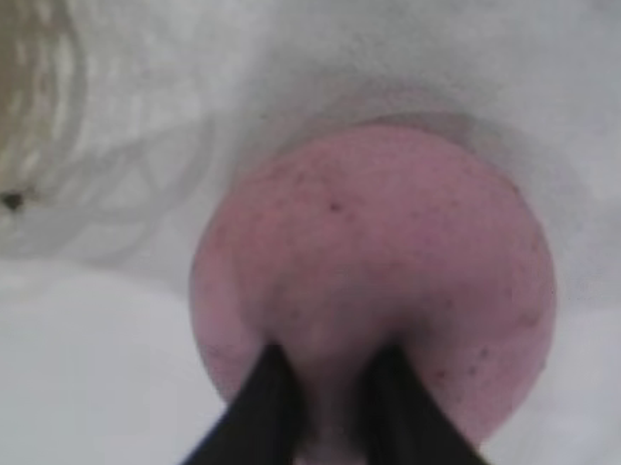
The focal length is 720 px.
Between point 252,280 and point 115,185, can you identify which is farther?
point 115,185

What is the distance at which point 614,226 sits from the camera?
0.528 feet

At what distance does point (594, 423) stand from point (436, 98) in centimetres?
9.6

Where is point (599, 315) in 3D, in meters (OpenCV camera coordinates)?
(0.069, 0.020, 0.171)

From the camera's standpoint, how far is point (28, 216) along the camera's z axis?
174 mm

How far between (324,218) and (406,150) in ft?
0.07

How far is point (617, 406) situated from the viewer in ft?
0.60

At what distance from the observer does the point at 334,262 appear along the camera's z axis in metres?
0.12

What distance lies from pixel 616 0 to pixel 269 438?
0.11 metres

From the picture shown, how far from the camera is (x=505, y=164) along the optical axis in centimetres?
15.7

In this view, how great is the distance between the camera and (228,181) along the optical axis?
0.541 feet

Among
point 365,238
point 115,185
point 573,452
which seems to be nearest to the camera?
point 365,238

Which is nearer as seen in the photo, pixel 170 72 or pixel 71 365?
pixel 170 72

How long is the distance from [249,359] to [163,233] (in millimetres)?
56

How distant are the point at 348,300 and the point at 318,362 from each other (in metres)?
0.01

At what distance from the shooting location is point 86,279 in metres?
0.18

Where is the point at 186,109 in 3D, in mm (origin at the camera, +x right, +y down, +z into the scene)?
(-27, -27, 158)

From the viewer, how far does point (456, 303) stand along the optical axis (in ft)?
0.40

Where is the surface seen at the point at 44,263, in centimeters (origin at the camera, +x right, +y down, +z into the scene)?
(-6.4, 0.7, 18.0)

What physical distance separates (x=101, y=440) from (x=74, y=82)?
100mm

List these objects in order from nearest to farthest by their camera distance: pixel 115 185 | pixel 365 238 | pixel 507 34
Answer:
pixel 365 238 → pixel 507 34 → pixel 115 185

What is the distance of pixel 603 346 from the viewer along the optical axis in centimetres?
17.5

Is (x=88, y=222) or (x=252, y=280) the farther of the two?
(x=88, y=222)
